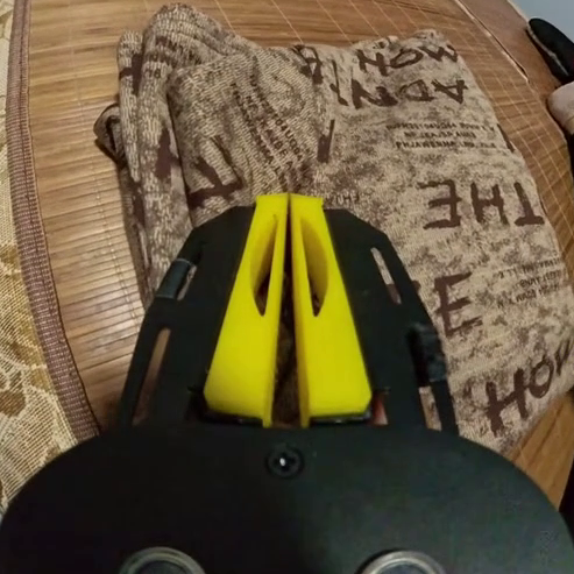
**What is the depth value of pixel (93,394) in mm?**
~167 millimetres.

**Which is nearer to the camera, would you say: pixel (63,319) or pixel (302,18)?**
Pixel (63,319).

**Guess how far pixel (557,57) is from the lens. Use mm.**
~728 millimetres.

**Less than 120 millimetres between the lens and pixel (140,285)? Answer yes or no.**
No.

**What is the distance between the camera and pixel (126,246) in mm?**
~192 millimetres.

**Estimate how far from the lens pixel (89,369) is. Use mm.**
~169 millimetres.

